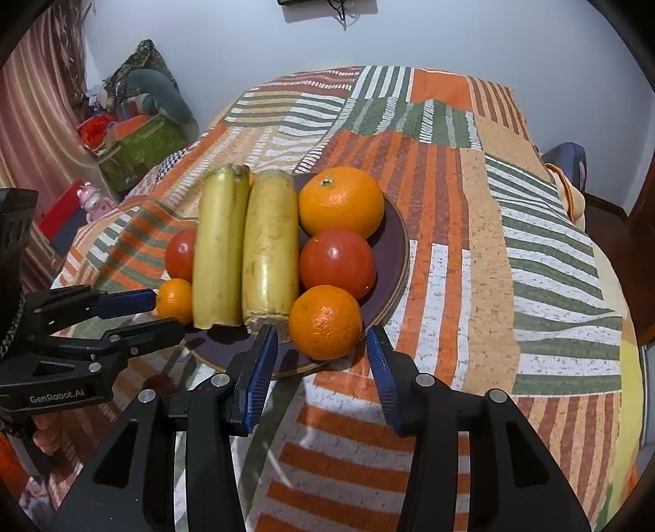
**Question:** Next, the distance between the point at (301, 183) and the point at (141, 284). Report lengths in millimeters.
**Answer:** That's roughly 201 millimeters.

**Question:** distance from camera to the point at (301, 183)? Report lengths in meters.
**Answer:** I'd say 0.231 meters.

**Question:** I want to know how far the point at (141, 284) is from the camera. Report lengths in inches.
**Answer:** 8.8 inches or so.

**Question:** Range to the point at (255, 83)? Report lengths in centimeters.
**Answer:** I'd estimate 101.4 centimeters.

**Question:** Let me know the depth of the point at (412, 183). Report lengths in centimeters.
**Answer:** Depth: 22.8 centimeters.

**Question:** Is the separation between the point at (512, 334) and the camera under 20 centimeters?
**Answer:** Yes

